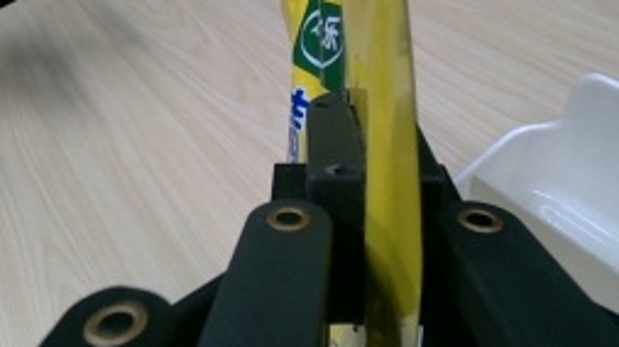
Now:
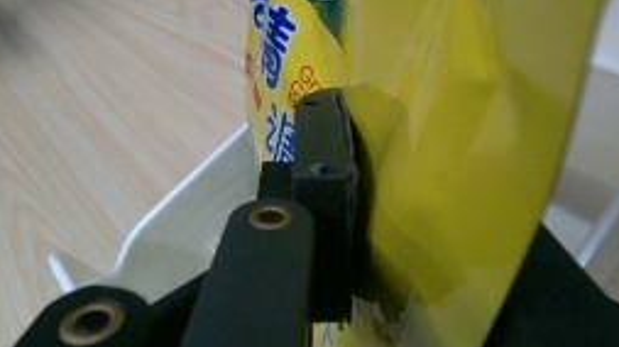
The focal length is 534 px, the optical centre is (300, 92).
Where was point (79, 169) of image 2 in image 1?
[131, 262]
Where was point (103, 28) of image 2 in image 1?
[159, 97]
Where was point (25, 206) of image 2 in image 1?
[73, 293]
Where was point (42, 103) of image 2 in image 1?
[93, 174]
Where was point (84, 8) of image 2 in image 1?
[139, 68]
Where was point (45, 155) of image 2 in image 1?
[95, 236]
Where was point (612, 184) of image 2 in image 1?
out of view
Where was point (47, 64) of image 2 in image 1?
[99, 127]
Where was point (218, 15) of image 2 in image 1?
[279, 111]
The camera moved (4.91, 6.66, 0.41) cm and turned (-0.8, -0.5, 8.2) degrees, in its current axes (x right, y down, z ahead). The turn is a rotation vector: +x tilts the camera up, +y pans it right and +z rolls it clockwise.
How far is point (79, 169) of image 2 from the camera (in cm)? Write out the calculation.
Same point in image 1: (131, 262)
Lens distortion: small
With the camera's turn undone = (131, 262) rotated by (0.8, 0.5, -8.2) degrees = (162, 275)
Disparity in y = 275 − 169 = 106 px
Pixels from centre = 275 − 92 = 183 px
Depth = (focal length × move down − pixels from centre × move ahead) / disparity = (534 × 6.66 − 183 × 0.41) / 106 = (3556.44 − 75.03) / 106 = 3481.41 / 106 = 32.8 cm
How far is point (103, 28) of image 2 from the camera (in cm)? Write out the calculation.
Same point in image 1: (159, 97)
Lens distortion: small
With the camera's turn undone = (159, 97) rotated by (0.8, 0.5, -8.2) degrees = (166, 109)
Disparity in y = 109 − 28 = 81 px
Pixels from centre = 109 − 92 = 17 px
Depth = (focal length × move down − pixels from centre × move ahead) / disparity = (534 × 6.66 − 17 × 0.41) / 81 = (3556.44 − 6.97) / 81 = 3549.47 / 81 = 43.8 cm
